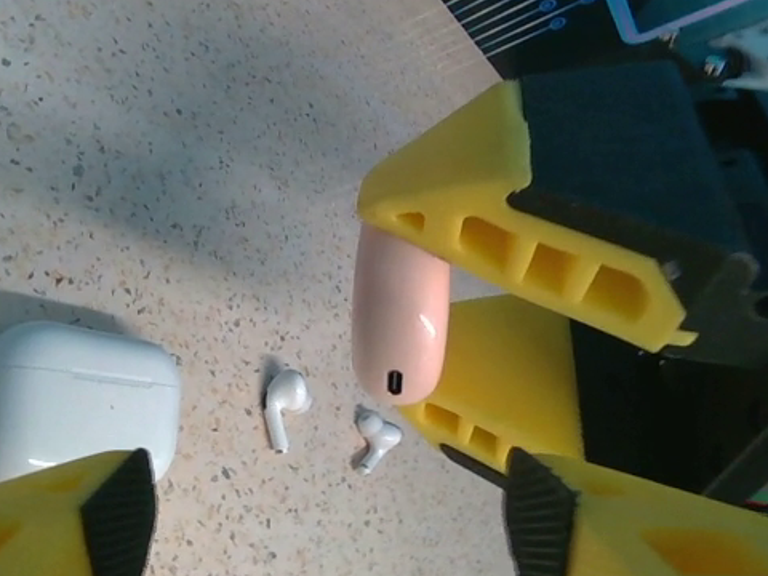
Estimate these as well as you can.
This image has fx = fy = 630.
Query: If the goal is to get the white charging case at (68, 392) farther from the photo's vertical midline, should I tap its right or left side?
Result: right
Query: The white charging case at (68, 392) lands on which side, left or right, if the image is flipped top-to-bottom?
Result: left
